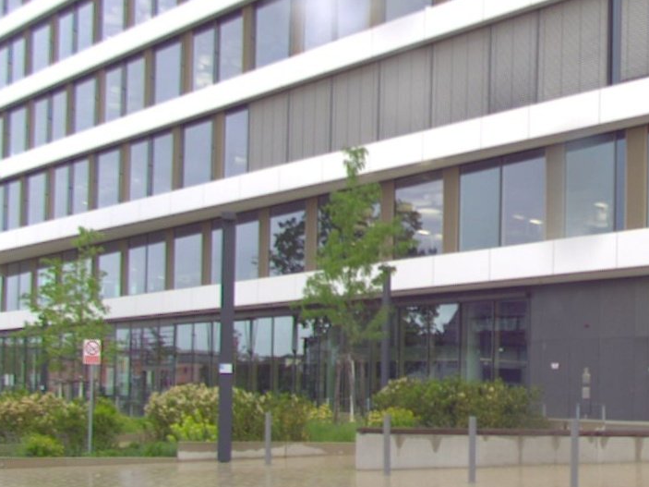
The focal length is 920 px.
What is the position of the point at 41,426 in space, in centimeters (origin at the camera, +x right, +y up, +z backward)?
(-672, -436, -2358)

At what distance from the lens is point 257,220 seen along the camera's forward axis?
43849 mm

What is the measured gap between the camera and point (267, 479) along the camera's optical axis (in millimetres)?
15817

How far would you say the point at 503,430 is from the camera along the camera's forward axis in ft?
59.5

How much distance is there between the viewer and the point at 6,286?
2536 inches

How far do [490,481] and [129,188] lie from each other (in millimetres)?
38228

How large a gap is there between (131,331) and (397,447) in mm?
38590

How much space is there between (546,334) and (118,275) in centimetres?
2859

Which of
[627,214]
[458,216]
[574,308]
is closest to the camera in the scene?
[627,214]

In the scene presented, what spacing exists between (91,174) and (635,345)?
33.6 meters

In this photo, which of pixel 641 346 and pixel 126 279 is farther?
pixel 126 279

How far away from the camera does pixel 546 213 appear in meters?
29.4

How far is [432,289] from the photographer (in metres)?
32.5

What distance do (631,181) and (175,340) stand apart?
27.8m

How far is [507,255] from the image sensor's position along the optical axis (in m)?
29.9

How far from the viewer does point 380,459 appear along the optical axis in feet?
48.3

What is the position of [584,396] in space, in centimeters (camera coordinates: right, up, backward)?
(836, -472, -2857)

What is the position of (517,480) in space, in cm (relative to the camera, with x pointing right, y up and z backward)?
(310, -373, -1442)

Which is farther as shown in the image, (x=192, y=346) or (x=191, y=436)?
(x=192, y=346)

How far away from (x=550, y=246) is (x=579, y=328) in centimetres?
294

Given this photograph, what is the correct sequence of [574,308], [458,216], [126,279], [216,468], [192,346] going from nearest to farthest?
[216,468] < [574,308] < [458,216] < [192,346] < [126,279]

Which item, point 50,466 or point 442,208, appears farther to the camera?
point 442,208

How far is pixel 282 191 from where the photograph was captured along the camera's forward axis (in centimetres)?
3874
